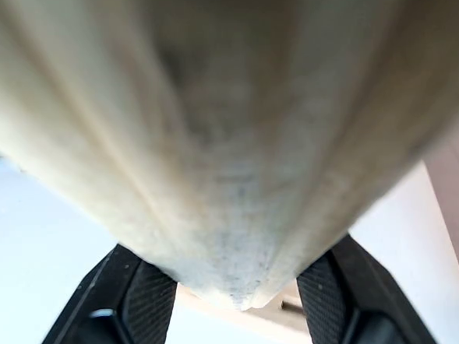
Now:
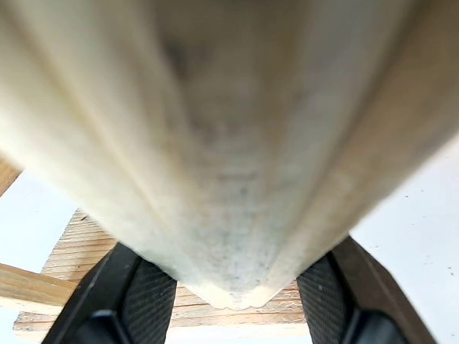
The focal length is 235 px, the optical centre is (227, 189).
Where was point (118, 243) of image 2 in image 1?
on the gripper
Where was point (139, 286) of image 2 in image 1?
on the gripper
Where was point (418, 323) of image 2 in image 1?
on the gripper
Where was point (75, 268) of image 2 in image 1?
hidden
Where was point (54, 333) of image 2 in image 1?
on the gripper
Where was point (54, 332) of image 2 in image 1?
on the gripper
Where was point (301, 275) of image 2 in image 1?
on the gripper
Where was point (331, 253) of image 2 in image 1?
on the gripper
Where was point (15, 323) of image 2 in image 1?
hidden
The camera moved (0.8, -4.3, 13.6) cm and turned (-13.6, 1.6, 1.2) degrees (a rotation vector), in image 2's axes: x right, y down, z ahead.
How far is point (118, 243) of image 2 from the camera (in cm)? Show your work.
Same point in image 1: it moves with the camera, so can't triangulate
Depth ≈ 6.8 cm
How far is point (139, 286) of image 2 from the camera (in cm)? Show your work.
Same point in image 1: it moves with the camera, so can't triangulate
Depth ≈ 6.2 cm
